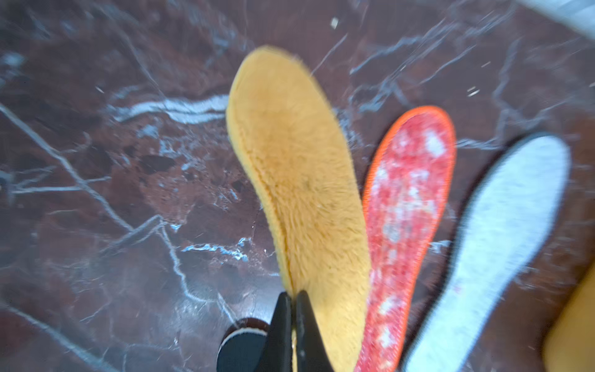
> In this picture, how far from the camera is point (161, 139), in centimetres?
~17.0 cm
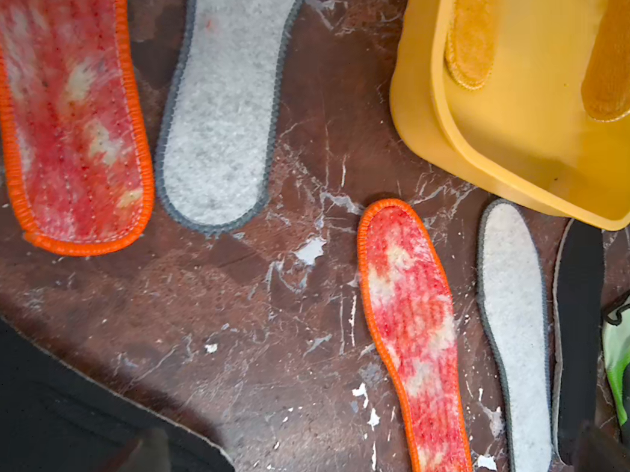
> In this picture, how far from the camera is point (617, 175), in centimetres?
~32.2 cm
